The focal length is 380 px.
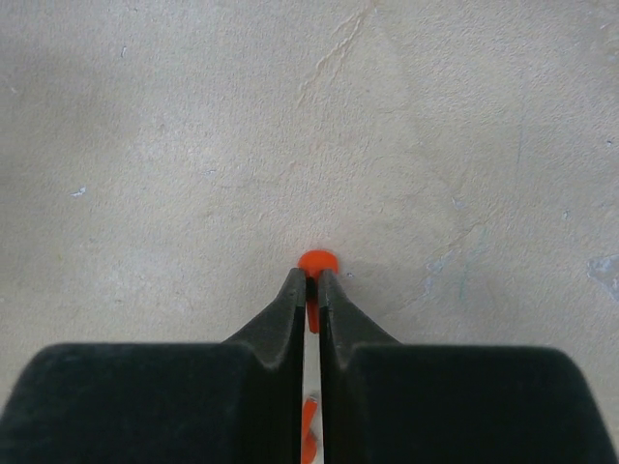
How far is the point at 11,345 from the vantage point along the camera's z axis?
169 mm

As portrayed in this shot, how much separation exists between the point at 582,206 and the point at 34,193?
228 millimetres

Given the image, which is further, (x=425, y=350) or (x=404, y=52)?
(x=404, y=52)

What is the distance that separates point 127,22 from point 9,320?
13.7cm

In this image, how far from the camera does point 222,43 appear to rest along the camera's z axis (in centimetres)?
14.4

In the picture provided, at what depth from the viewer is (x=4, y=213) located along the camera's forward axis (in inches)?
6.19

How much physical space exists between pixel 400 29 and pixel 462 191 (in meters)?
0.067

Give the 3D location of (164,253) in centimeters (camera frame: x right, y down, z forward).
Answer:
(-6.4, 0.7, 16.0)

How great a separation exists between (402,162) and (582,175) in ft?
0.243

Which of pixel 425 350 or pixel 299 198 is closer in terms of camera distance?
pixel 425 350

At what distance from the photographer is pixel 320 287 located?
4.84 inches

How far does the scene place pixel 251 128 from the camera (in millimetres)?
150

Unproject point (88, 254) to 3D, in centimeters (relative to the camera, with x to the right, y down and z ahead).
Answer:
(-9.7, 0.8, 16.1)

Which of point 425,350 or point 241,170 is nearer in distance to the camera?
point 425,350

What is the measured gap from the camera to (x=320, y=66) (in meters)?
0.146

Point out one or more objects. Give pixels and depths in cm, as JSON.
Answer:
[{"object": "red-orange earbud", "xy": [316, 261], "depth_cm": 15.7}]

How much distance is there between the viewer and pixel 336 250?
0.524 ft

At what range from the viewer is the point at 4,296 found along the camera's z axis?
0.165 metres
